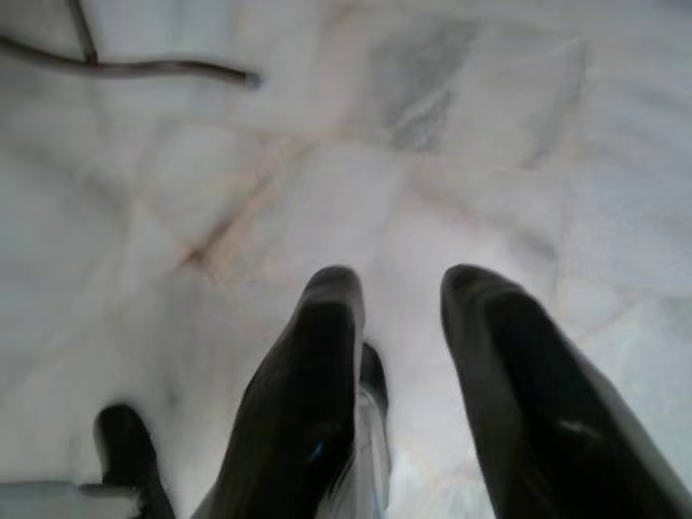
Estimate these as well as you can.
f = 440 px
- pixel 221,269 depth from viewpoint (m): 0.674
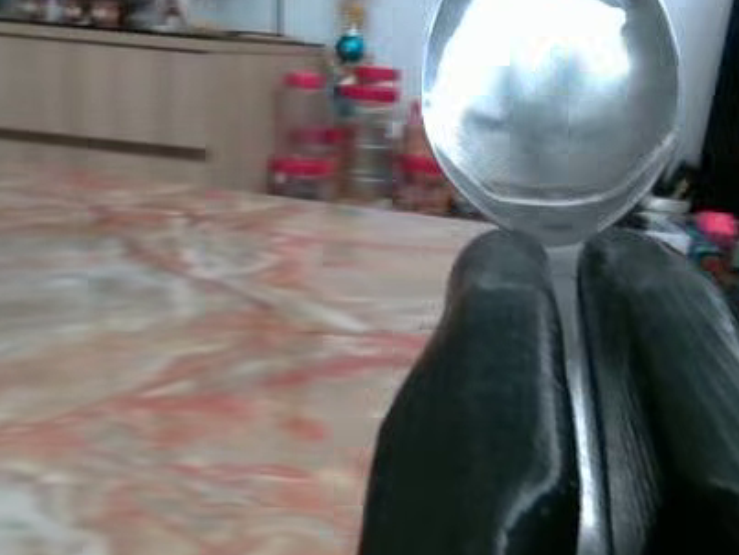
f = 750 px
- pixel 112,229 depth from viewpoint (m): 0.791
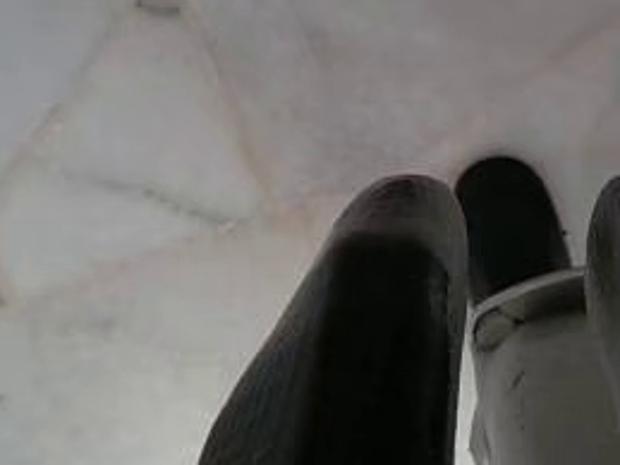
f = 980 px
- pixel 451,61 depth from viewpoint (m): 0.657
